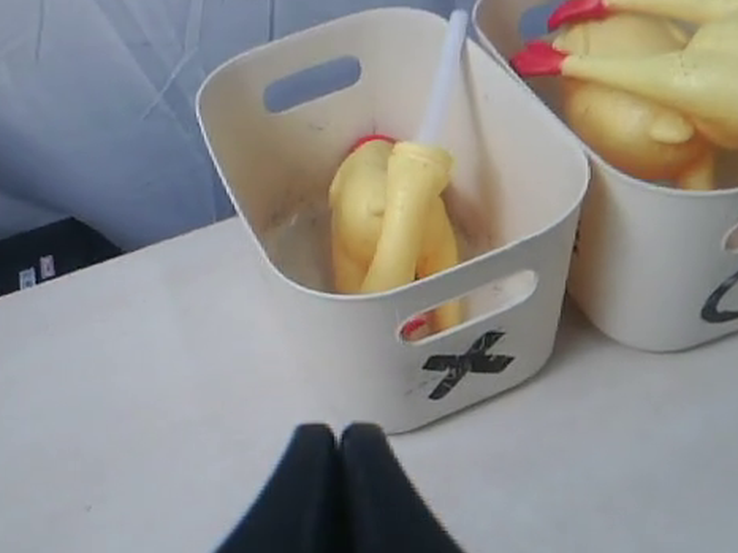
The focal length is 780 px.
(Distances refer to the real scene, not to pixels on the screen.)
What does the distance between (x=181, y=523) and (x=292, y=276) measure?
0.643 feet

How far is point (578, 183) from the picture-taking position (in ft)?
1.357

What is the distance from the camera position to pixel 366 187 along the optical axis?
0.519m

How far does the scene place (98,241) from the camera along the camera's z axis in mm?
929

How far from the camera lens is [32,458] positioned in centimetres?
50.1

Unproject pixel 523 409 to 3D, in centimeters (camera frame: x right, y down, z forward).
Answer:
(9.4, 8.2, 48.5)

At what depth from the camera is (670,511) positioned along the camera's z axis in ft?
1.425

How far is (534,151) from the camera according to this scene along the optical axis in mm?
457

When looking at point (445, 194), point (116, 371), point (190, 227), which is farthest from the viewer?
point (190, 227)

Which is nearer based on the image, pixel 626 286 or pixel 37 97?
pixel 626 286

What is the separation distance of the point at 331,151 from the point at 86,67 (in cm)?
24.8

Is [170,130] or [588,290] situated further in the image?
[170,130]

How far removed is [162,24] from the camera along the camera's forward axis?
657 mm

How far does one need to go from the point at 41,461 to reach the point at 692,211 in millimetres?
414

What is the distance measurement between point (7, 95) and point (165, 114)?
139 mm

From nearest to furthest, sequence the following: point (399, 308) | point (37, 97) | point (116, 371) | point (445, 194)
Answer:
point (399, 308) → point (116, 371) → point (445, 194) → point (37, 97)

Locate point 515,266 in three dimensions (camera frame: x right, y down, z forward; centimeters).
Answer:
(7.2, -0.5, 39.0)

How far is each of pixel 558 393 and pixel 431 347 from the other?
119mm

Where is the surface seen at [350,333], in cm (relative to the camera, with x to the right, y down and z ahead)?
(-0.9, 2.9, 39.1)

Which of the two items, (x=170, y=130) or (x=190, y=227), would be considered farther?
(x=190, y=227)

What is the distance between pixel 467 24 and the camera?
0.513m

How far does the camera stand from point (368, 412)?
0.456m

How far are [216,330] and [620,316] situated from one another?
0.896 feet
